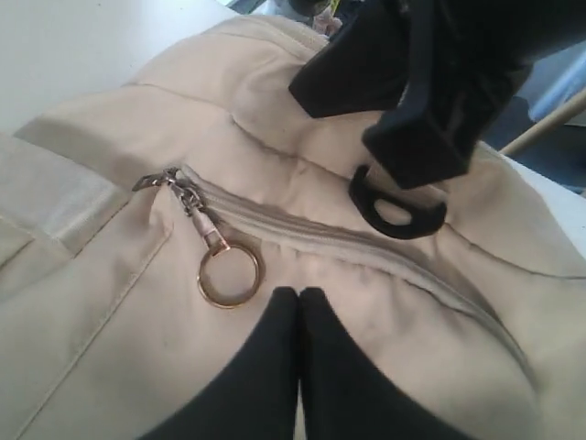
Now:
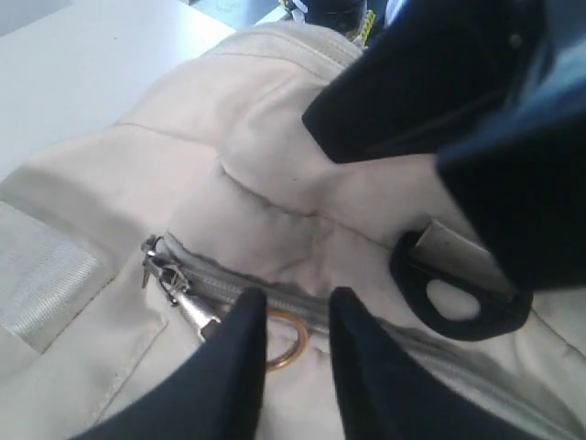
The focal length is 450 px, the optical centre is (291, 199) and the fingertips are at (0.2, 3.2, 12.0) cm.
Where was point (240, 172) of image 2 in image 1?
[245, 122]
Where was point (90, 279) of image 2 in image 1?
[111, 201]
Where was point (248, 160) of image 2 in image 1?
[250, 114]
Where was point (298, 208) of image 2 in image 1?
[284, 150]
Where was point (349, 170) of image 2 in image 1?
[321, 123]
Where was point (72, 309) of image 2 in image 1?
[98, 223]
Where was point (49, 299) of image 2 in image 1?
[83, 213]
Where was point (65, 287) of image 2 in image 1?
[94, 205]
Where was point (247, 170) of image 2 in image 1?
[250, 120]
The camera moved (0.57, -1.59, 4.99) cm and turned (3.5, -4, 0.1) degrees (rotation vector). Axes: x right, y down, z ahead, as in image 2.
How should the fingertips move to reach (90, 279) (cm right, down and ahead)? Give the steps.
In image 1: (111, 201)
Lens distortion: small
Corrected for the turn = (111, 201) rotated by (-3.5, 4, -0.1) degrees = (146, 228)
Parallax in x = 146 - 90 = 56 px
Pixels from centre = 146 - 291 = -145 px
Depth = (focal length * move right - pixels from centre * move ahead) / parallax = (450 * 0.57 - (-145) * 4.99) / 56 = (256.5 - (-723.55)) / 56 = 980.05 / 56 = 17.5 cm
Right of the camera = (x - centre x) * depth / focal length = (90 - 291) * 17.5 / 450 = -7.8 cm
Down from the camera = (y - centre y) * depth / focal length = (279 - 199) * 17.5 / 450 = 3.1 cm
From the fingertips = (right, down, depth) - fingertips = (-7.8, 3.1, 17.5) - (0.2, 3.2, 12.0) = (-8.0, -0.1, 5.5) cm
Would the fingertips close on that exact spot? no
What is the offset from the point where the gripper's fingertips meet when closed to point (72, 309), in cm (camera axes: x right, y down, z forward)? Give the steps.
In image 1: (98, 223)
Lens distortion: small
Corrected for the turn = (98, 223) rotated by (-3.5, 4, -0.1) degrees = (133, 250)
Parallax in x = 133 - 72 = 61 px
Pixels from centre = 133 - 291 = -158 px
Depth = (focal length * move right - pixels from centre * move ahead) / parallax = (450 * 0.57 - (-158) * 4.99) / 61 = (256.5 - (-788.42)) / 61 = 1044.92 / 61 = 17.1 cm
Right of the camera = (x - centre x) * depth / focal length = (72 - 291) * 17.1 / 450 = -8.3 cm
Down from the camera = (y - centre y) * depth / focal length = (309 - 199) * 17.1 / 450 = 4.2 cm
From the fingertips = (right, down, depth) - fingertips = (-8.3, 4.2, 17.1) - (0.2, 3.2, 12.0) = (-8.5, 1.0, 5.1) cm
Would the fingertips close on that exact spot? no
